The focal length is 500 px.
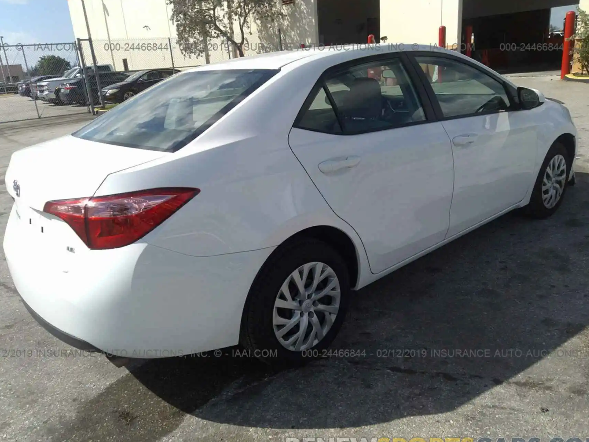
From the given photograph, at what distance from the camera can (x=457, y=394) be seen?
2.47 meters

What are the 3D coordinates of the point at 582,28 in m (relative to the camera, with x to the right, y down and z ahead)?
(8.36, -5.57, 14.61)

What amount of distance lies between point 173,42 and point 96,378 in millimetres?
35233

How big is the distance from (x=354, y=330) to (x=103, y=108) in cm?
1767

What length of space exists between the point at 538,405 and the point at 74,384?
2.41 meters

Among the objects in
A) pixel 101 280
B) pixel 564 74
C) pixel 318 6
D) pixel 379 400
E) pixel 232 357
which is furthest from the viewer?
pixel 318 6

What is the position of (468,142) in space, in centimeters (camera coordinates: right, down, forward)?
(117, -52, 338)

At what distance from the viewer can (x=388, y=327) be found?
310 cm

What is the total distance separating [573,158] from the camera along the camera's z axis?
473cm

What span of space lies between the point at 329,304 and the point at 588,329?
1.53 m

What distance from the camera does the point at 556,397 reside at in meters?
2.40

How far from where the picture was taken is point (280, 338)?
2.59m

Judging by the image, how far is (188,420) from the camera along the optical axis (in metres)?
2.43

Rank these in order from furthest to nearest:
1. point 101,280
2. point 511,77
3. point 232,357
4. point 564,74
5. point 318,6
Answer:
1. point 318,6
2. point 511,77
3. point 564,74
4. point 232,357
5. point 101,280

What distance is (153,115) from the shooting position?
288 cm

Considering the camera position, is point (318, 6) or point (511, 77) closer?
point (511, 77)

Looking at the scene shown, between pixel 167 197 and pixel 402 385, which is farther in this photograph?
pixel 402 385

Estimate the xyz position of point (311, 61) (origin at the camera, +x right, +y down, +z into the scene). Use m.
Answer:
(0.10, -0.90, 2.84)

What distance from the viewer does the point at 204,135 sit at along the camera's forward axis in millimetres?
2349

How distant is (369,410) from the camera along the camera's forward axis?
240 centimetres

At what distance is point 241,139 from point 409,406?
1512 millimetres

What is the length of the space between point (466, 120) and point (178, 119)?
1.98m
